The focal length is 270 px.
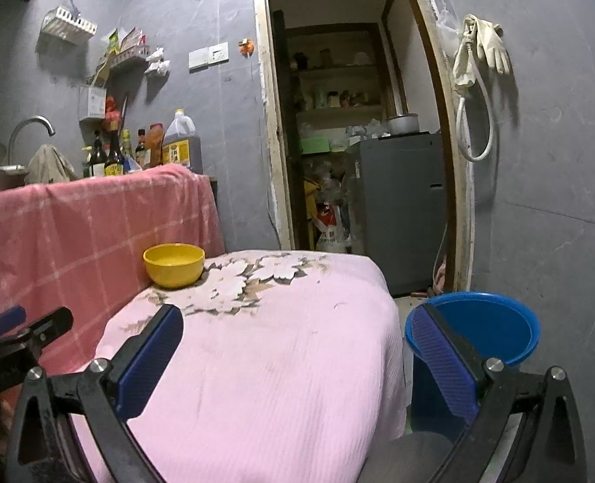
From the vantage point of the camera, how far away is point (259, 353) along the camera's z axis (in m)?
0.293

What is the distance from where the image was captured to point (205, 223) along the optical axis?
31.63 inches

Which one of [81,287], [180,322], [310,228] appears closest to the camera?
[180,322]

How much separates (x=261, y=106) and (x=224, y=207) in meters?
0.401

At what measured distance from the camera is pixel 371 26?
174.3cm

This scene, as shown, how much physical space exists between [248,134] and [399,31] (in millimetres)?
1561

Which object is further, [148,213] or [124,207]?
[148,213]

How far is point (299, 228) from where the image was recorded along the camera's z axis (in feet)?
5.914

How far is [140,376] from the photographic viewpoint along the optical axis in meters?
0.069

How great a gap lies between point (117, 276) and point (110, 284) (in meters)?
0.026

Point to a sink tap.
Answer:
(35,119)

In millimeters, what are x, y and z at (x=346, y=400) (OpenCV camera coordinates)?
(47, 154, 222)

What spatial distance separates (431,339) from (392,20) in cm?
232.8

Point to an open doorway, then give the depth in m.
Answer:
[351, 129], 2.123 m

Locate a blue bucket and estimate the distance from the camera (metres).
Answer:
(487,329), 0.465 metres

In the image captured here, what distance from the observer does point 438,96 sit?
2.903 feet

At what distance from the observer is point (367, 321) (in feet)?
1.078

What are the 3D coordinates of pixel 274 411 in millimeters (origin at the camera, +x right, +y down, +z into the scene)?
(-20, 157, 211)

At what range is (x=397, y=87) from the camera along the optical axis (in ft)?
5.878

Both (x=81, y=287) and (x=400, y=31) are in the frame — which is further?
(x=400, y=31)

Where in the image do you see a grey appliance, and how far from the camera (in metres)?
(399, 207), 1.272 metres

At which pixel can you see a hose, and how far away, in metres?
(489, 116), 0.682 metres
